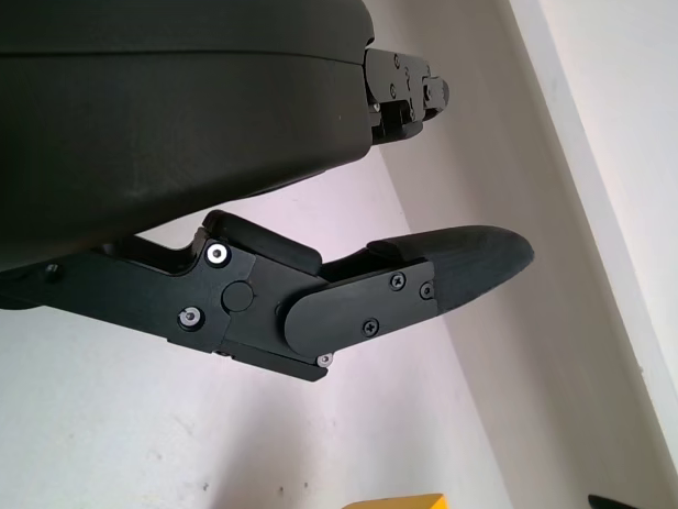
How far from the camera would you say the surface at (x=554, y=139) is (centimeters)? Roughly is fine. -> 47 centimeters
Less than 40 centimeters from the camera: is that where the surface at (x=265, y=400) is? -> yes
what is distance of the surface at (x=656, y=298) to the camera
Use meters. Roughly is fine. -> 0.48 meters
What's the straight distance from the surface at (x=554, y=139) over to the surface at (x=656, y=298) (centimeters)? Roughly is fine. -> 21 centimeters
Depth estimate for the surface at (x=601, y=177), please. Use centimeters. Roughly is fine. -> 45 centimeters
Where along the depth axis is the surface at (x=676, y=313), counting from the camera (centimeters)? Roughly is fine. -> 48 centimeters
